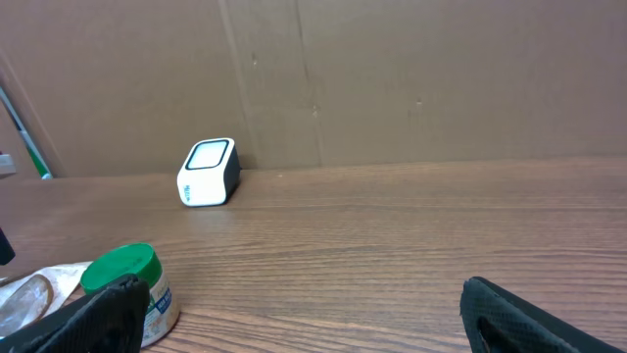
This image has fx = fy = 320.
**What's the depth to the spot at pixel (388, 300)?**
About 32.5 centimetres.

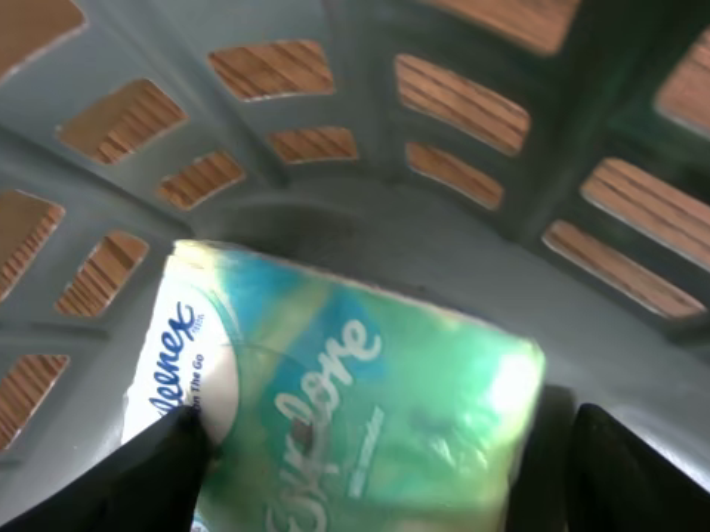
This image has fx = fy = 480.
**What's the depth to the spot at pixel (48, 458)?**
About 11.6 centimetres.

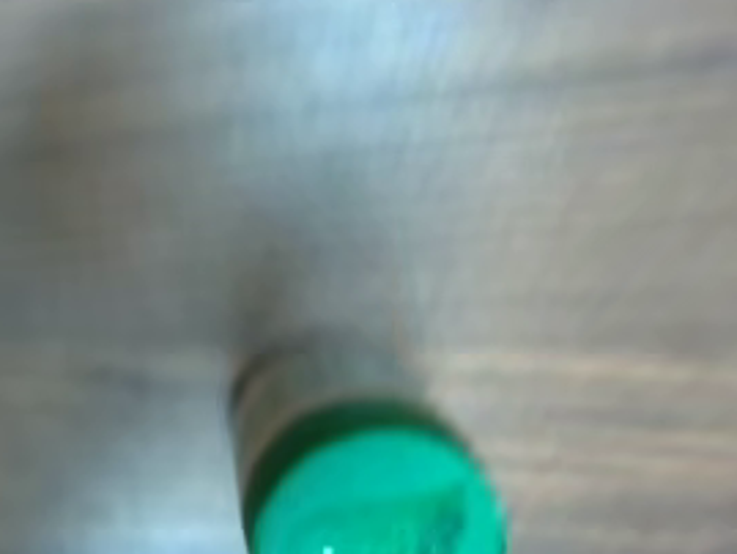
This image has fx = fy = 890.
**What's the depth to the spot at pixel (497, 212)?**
About 30.0 centimetres.

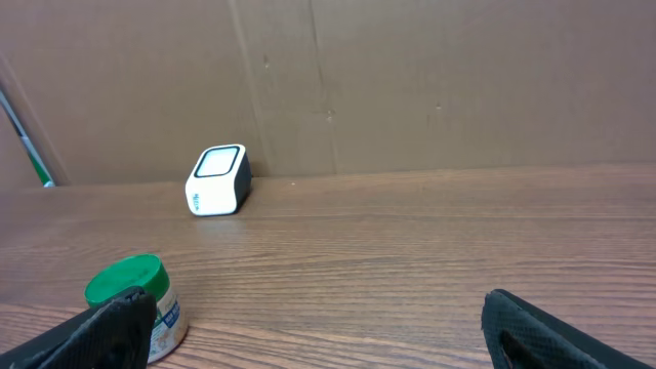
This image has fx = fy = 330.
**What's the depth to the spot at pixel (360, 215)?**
About 50.8 centimetres.

